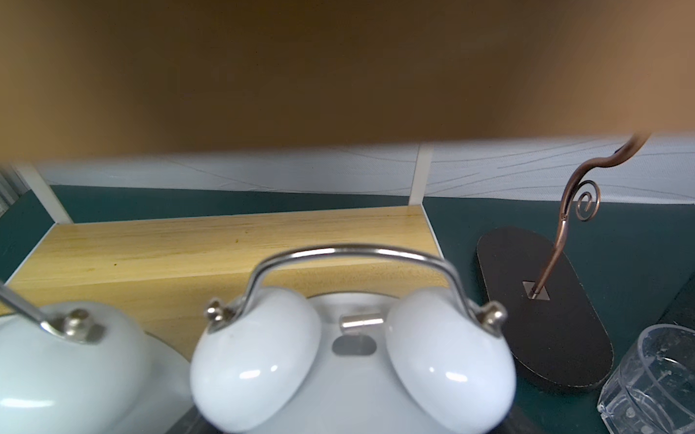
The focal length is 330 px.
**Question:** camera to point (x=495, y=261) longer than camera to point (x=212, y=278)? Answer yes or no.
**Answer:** Yes

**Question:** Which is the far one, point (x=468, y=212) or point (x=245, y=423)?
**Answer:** Point (x=468, y=212)

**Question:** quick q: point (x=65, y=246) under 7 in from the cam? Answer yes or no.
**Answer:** No

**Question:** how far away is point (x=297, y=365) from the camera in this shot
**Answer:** About 2.9 in

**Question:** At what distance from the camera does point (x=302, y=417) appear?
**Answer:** About 2.8 in

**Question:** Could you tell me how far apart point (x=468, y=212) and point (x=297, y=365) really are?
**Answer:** About 21.1 in

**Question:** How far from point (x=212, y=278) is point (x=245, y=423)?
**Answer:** About 6.7 in

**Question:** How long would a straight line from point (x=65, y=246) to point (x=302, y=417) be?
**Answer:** About 10.3 in

